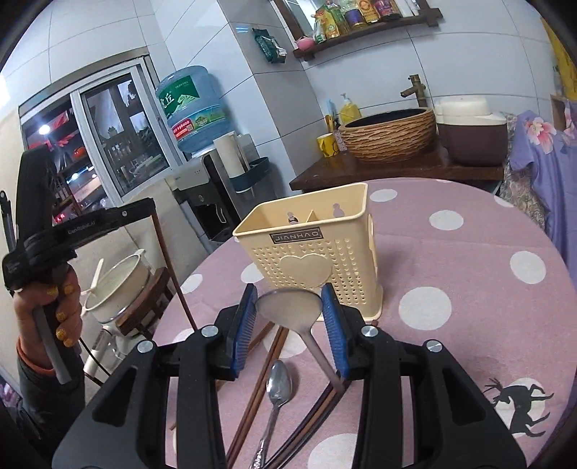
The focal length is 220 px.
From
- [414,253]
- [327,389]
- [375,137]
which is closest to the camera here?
[327,389]

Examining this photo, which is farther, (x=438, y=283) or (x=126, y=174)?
(x=126, y=174)

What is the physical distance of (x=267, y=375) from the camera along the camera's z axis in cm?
22.9

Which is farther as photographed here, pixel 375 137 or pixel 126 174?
pixel 126 174

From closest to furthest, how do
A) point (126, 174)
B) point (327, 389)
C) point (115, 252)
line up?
point (327, 389) → point (115, 252) → point (126, 174)

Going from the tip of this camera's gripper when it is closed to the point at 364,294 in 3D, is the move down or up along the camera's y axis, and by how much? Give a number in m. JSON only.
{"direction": "down", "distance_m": 0.031}

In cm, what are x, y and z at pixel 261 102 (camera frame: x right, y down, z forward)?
(-11.4, -52.9, 78.4)

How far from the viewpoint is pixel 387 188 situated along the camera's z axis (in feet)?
1.709

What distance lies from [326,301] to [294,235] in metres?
0.098

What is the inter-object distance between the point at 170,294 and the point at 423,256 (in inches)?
26.79

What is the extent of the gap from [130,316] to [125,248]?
51.7cm

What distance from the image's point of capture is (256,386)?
218 millimetres

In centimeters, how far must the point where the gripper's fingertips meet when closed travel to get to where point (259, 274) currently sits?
30.6

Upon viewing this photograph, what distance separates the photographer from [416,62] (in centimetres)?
63.3

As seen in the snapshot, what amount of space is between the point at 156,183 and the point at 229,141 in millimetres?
482

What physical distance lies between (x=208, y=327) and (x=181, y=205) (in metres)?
1.088

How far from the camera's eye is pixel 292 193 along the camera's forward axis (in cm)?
100.5

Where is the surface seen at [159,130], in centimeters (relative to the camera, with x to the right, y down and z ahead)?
(-67.2, -53.1, 91.5)

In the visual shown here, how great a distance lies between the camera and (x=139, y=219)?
0.187m

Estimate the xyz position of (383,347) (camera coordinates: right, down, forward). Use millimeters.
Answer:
(35, 43, 70)

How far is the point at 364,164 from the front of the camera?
74.7cm

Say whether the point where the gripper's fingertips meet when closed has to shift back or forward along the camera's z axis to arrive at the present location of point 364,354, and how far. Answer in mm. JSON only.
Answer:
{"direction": "back", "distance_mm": 56}

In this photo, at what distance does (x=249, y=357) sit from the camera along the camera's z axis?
26.6cm

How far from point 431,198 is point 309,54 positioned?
37.49 inches

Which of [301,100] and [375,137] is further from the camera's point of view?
[301,100]

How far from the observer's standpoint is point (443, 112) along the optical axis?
1.358 feet

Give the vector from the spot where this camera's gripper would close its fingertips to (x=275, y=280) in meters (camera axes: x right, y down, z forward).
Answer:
(-0.018, 0.020, 0.131)
